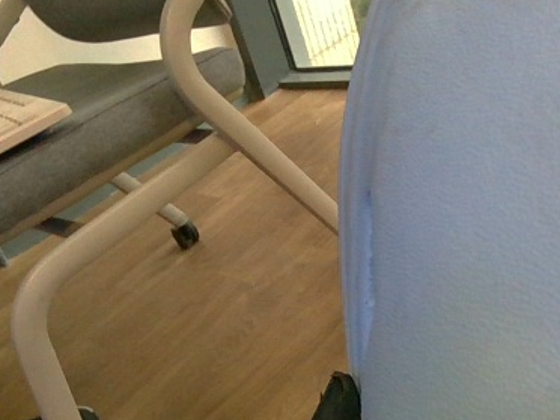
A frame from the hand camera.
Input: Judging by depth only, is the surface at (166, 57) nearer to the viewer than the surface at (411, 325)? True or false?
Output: False
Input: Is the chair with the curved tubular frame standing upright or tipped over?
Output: Standing upright
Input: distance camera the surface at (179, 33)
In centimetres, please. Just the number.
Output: 59.8
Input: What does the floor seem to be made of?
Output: It looks like wood or a wood-effect covering.
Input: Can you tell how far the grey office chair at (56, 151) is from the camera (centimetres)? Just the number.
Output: 59.3
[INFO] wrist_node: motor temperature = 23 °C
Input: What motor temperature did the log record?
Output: The log recorded a motor temperature of 23 °C.
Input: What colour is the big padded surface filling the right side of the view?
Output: Light blue
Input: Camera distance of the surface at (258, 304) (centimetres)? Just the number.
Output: 99.6
